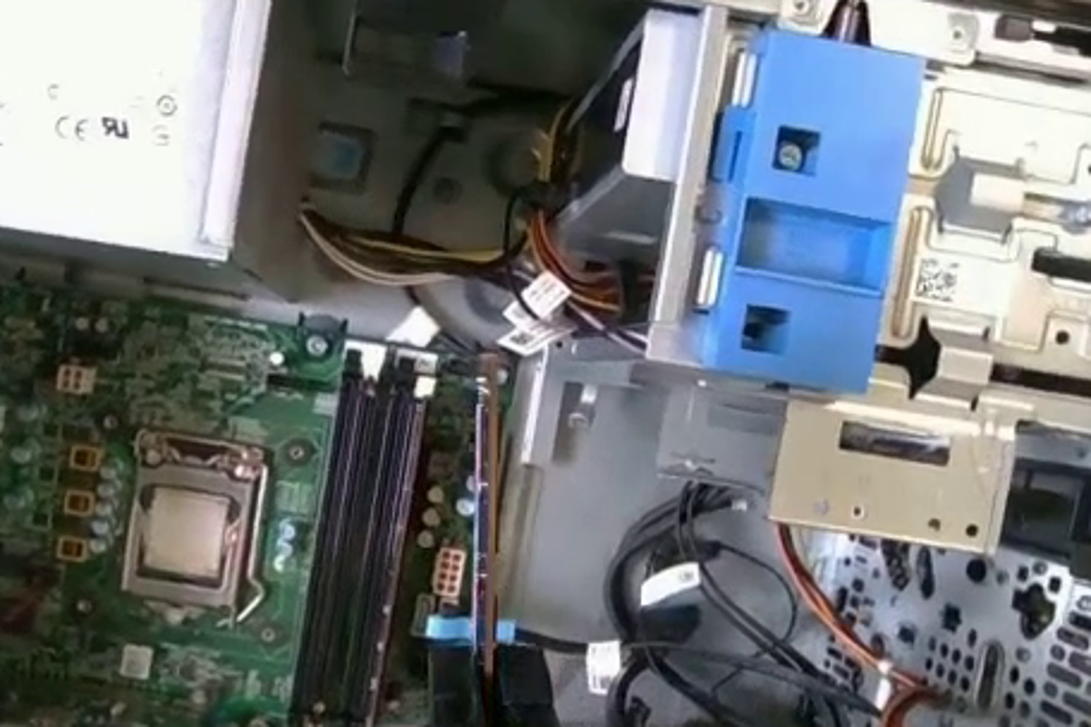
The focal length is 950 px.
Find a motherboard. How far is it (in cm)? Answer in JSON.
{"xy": [111, 467], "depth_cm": 37.2}
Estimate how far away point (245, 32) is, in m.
0.230
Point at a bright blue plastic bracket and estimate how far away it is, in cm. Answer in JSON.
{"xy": [812, 156], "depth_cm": 22.6}
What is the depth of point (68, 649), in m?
0.383
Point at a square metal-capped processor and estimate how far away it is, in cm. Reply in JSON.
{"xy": [190, 539], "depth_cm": 37.5}
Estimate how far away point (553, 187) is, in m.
0.313
